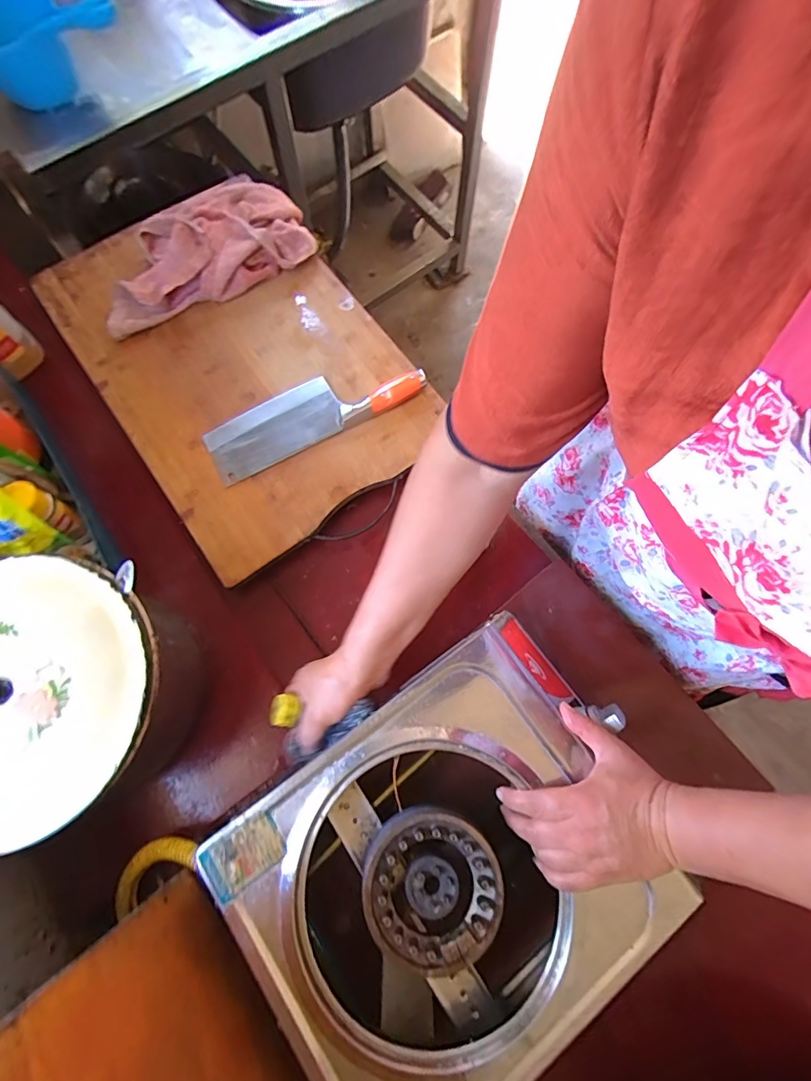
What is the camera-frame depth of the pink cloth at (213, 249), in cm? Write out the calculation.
Opposite edges: (107, 326), (309, 229)
Physical size across the view ≈ 32.2 cm
Apparent size = √((309 - 107)² + (326 - 229)²) = 224 px
Focal length ≈ 470 px
Depth = focal length · physical size / apparent size = 470 · 32.2 / 224 = 67.6 cm
